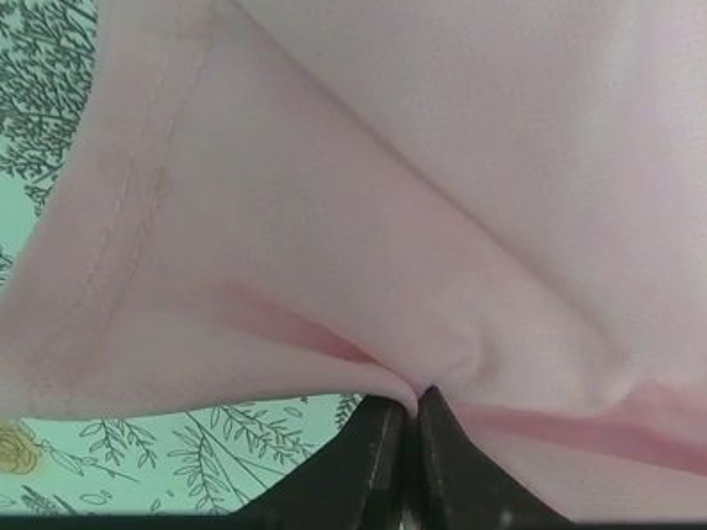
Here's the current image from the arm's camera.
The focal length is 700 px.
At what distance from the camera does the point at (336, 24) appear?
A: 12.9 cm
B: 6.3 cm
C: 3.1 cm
A
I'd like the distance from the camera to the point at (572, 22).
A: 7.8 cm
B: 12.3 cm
B
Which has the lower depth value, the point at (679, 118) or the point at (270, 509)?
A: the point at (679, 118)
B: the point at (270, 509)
B
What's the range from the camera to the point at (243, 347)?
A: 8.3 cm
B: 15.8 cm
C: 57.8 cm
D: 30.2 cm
B
